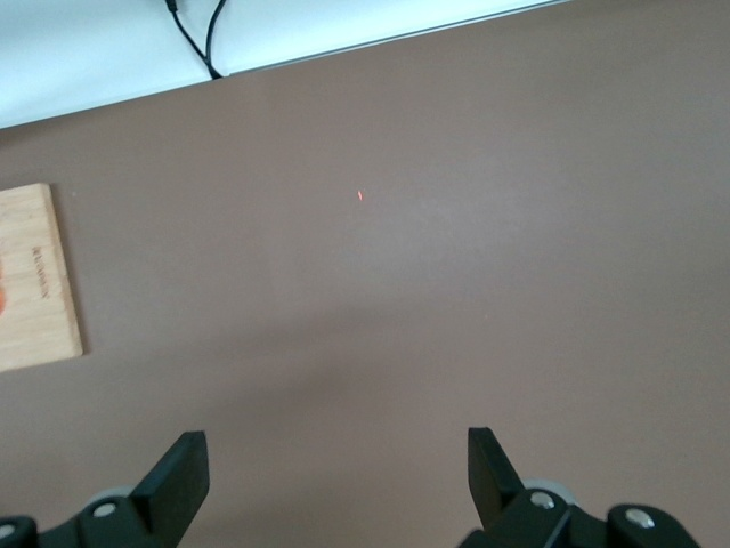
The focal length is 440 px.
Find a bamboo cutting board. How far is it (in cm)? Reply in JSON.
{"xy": [35, 287], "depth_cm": 59.8}
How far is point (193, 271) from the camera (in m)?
0.601
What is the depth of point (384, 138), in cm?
58.9
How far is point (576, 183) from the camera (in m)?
0.581
